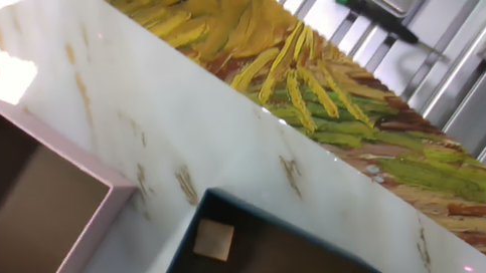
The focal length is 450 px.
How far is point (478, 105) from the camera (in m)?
0.402
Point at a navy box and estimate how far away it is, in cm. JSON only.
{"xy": [287, 269], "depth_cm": 41.2}
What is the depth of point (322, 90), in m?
0.412
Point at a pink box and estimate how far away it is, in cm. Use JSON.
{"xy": [14, 201], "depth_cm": 43.6}
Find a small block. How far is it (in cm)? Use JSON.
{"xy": [212, 244], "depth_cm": 38.7}
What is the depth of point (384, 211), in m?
0.406
